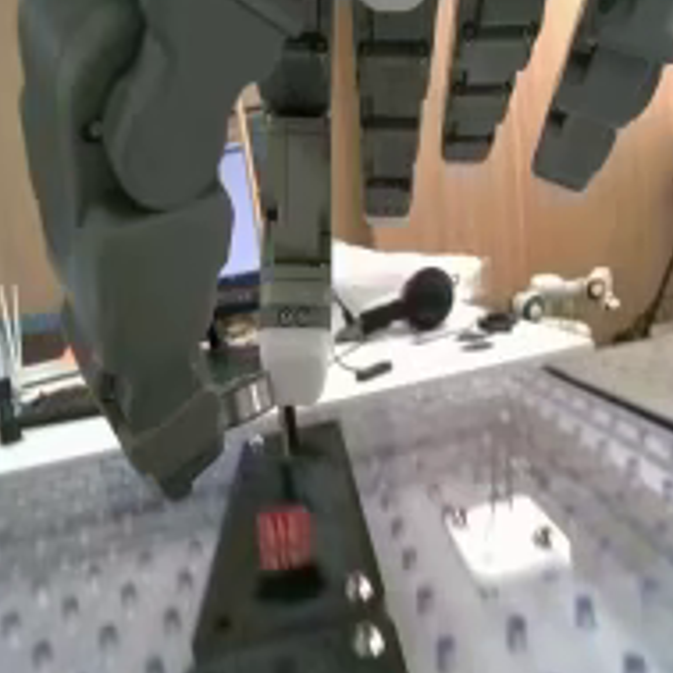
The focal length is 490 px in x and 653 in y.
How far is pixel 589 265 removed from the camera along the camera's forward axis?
2.70 meters

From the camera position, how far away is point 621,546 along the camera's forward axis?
7.10 inches

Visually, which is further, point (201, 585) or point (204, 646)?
point (201, 585)

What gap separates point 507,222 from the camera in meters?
2.56

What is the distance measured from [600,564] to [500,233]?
2556 millimetres

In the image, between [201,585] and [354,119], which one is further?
[354,119]

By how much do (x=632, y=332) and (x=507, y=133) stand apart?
1.17m

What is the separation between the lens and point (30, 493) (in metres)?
0.35

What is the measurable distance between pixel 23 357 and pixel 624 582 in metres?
2.47

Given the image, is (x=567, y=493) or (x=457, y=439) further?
(x=457, y=439)

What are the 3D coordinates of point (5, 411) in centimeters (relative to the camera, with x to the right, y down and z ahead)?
(-52.0, 8.9, 79.2)

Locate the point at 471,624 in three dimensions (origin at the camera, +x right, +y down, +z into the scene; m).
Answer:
(0.046, 0.073, 0.161)

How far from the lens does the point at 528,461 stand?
257 mm

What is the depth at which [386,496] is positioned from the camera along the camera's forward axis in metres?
0.25

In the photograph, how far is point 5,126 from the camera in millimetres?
2505

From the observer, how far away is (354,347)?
97.8cm

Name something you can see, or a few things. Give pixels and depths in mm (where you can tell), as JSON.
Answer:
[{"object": "bearing", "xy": [247, 400]}, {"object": "black plate", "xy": [297, 610], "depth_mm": 171}]

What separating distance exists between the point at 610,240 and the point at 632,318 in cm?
37.4
